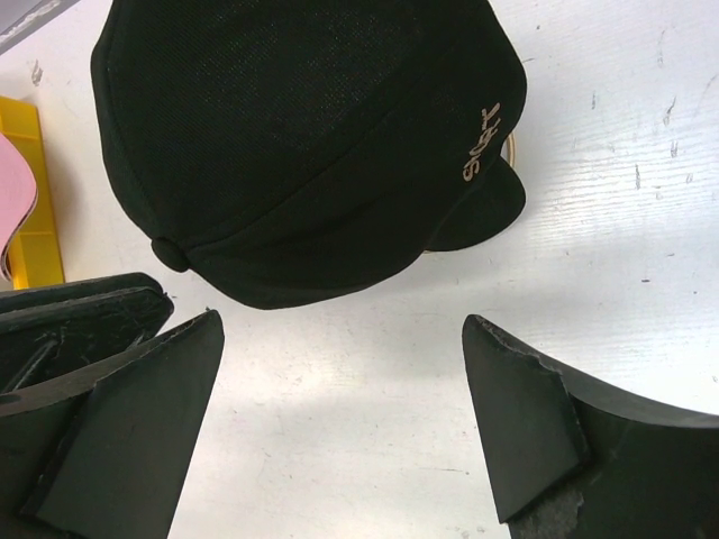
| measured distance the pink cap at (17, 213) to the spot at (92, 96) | 0.166 meters |
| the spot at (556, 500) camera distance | 0.080 meters |
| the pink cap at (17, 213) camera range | 0.486 meters |
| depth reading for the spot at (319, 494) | 0.433 meters |
